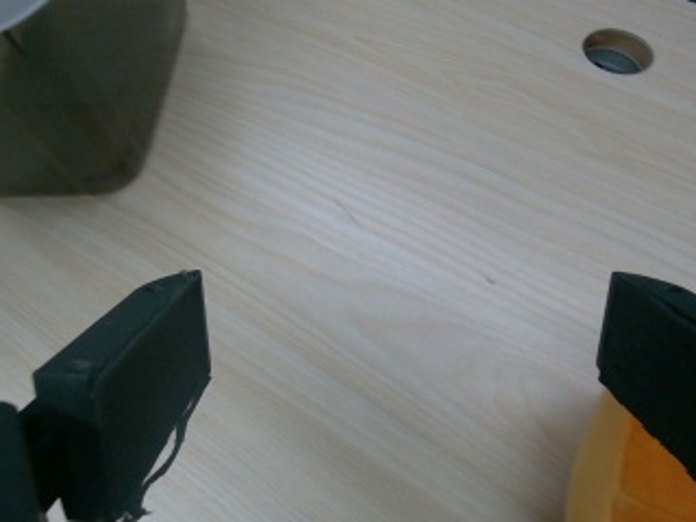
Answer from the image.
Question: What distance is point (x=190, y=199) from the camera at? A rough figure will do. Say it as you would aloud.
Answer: Eleven inches

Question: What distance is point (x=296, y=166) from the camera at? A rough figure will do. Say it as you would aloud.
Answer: Twelve inches

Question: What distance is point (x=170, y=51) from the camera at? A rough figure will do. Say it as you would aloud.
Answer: Thirteen inches

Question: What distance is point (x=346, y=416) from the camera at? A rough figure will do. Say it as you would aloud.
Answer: Nine inches

